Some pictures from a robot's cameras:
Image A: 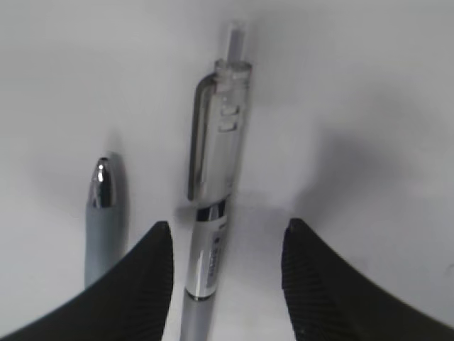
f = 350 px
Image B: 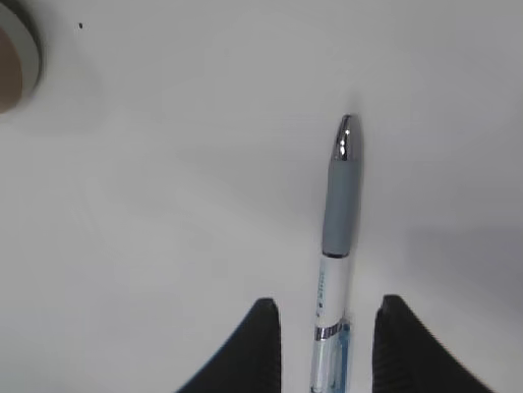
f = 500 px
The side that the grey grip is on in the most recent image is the right.
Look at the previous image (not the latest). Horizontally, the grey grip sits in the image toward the left.
